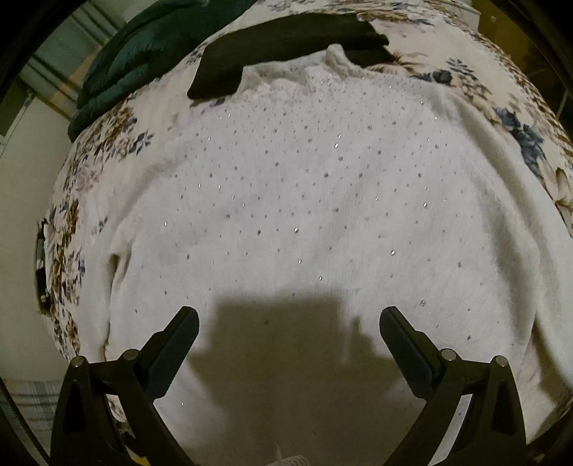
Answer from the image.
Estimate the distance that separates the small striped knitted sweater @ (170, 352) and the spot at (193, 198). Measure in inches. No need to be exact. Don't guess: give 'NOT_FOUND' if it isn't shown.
NOT_FOUND

